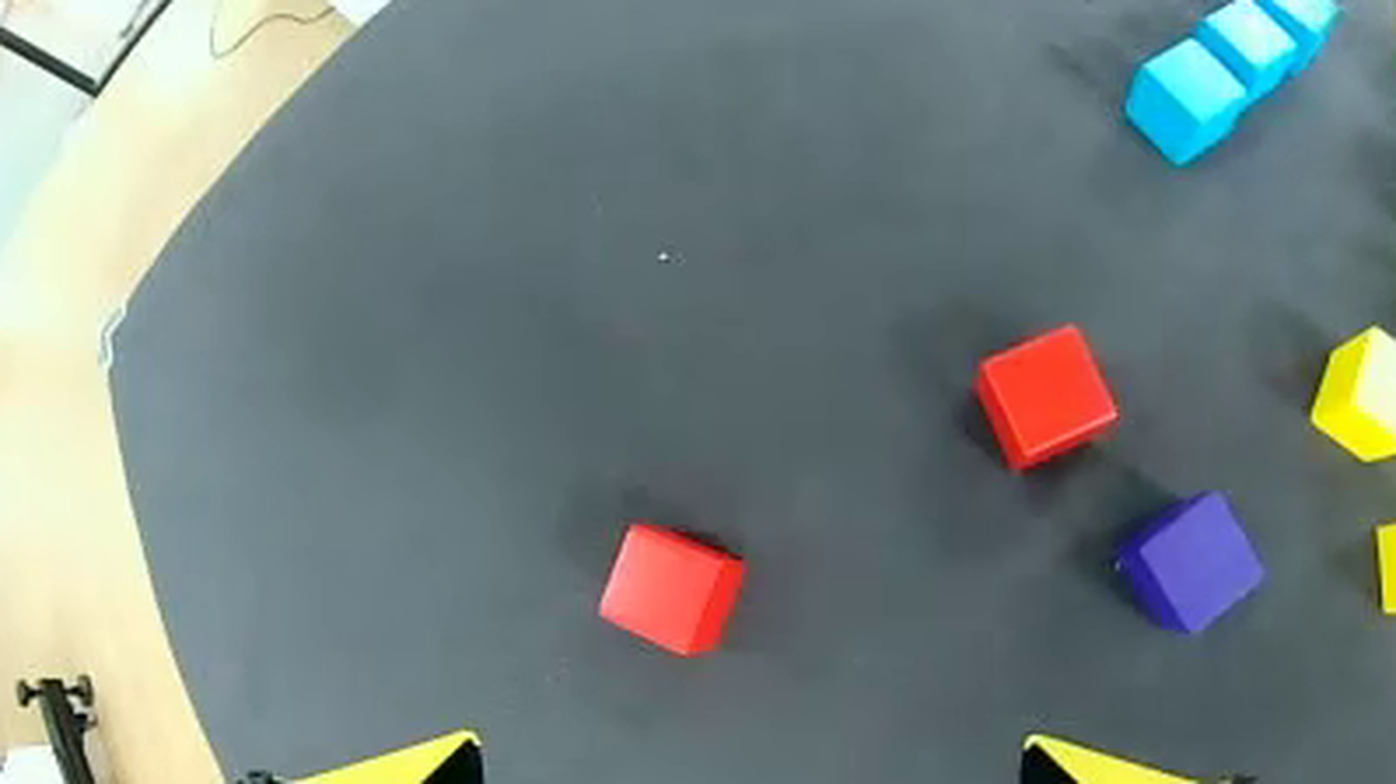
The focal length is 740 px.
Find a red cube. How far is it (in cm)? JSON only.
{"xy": [670, 593], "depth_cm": 20.9}
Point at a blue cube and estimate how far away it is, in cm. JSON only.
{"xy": [1184, 103], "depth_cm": 19.0}
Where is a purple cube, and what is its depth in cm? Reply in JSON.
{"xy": [1191, 565], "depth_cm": 17.5}
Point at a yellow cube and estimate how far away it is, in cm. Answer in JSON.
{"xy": [1369, 407], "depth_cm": 16.5}
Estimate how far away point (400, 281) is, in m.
0.285
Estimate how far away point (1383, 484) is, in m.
0.186
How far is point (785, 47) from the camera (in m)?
0.257
